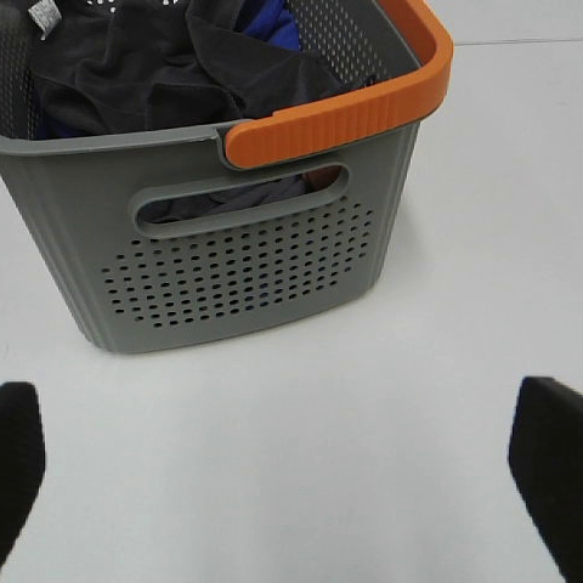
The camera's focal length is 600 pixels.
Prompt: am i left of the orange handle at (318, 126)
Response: yes

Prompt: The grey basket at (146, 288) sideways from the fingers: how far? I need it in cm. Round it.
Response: left: 8 centimetres

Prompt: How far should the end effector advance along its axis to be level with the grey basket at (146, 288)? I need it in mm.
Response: about 233 millimetres

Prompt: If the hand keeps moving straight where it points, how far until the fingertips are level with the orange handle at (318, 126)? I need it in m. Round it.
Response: about 0.20 metres

